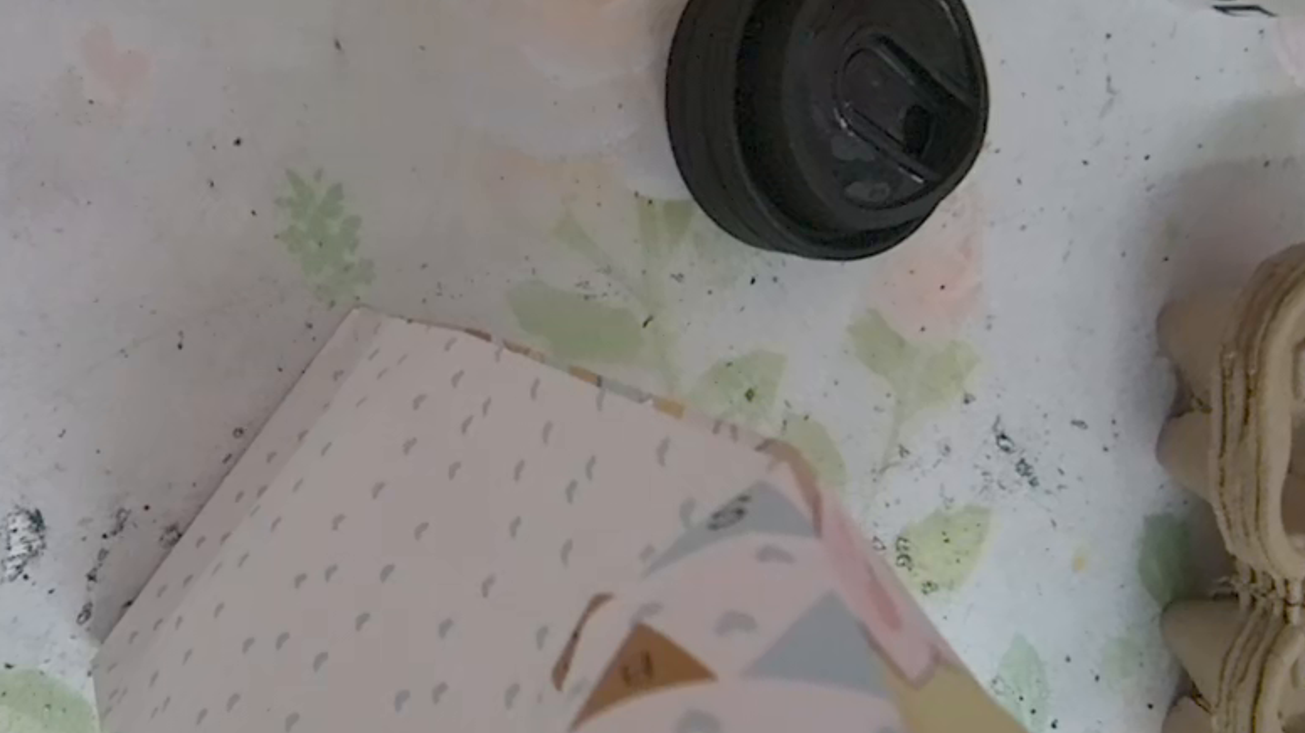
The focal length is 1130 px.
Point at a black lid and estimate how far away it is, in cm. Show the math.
Position in the image: (829, 91)
Edge pixels: (669, 117), (983, 65)
Apparent size = sqrt((983 - 669)^2 + (117 - 65)^2) = 318 px
Physical size: about 9.0 cm
Depth = focal length * physical size / apparent size = 1130 * 9.0 / 318 = 32.0 cm
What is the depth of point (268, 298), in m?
0.299
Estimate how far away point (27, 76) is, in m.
0.271
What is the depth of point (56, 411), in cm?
28.4
